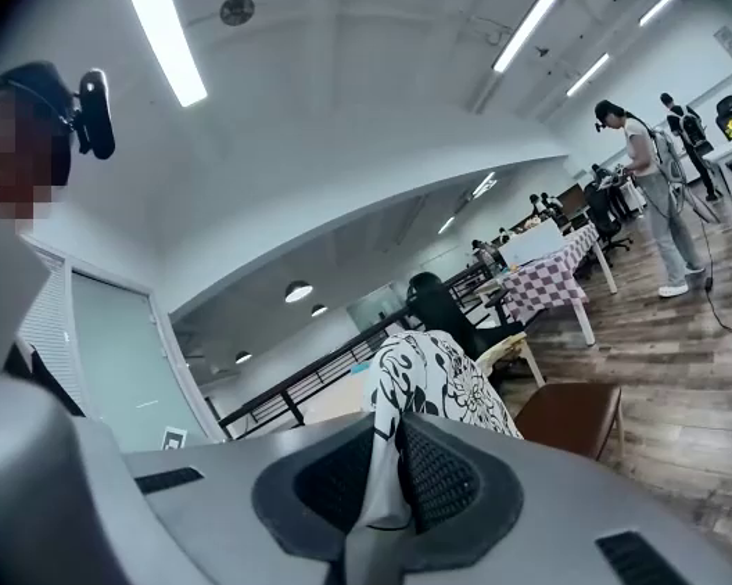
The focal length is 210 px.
What's the straight distance from the chair @ (573, 413) over to the spot at pixel (290, 161) in feet? Not visible? Then just say "can't see it".
10.1 feet
